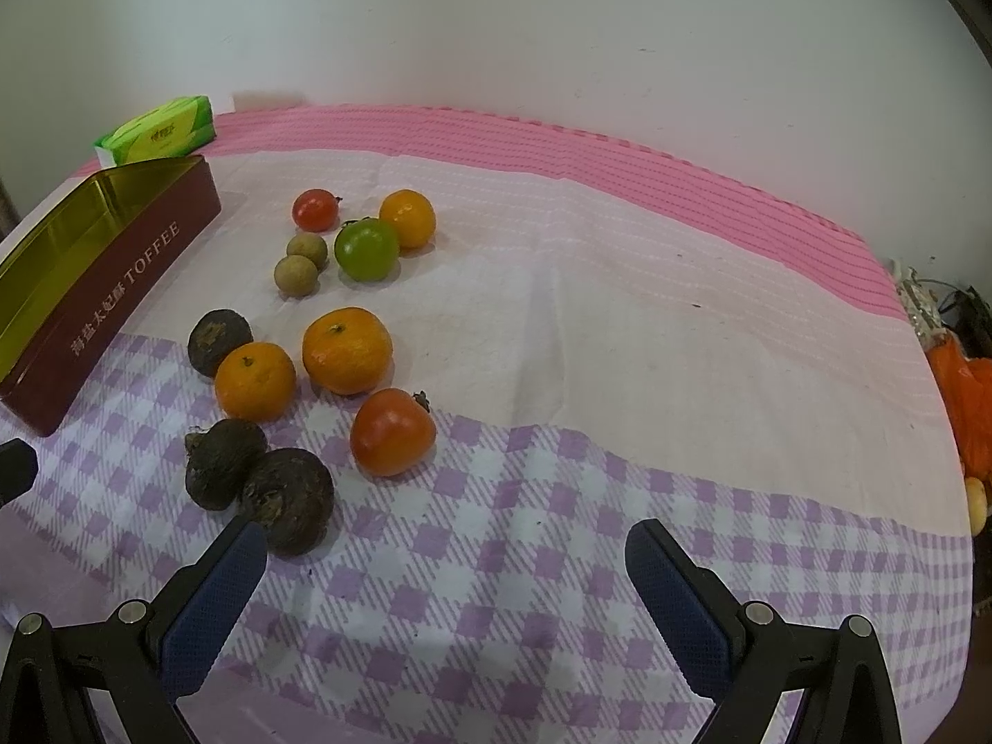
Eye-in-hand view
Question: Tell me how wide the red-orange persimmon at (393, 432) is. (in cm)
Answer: 3.1 centimetres

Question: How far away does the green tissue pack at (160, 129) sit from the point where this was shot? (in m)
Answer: 0.325 metres

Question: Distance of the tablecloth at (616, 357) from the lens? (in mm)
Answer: 215 millimetres

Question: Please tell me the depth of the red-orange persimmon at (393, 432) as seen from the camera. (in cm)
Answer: 15.9 centimetres

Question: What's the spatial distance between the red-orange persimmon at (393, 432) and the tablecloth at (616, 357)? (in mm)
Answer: 129 millimetres

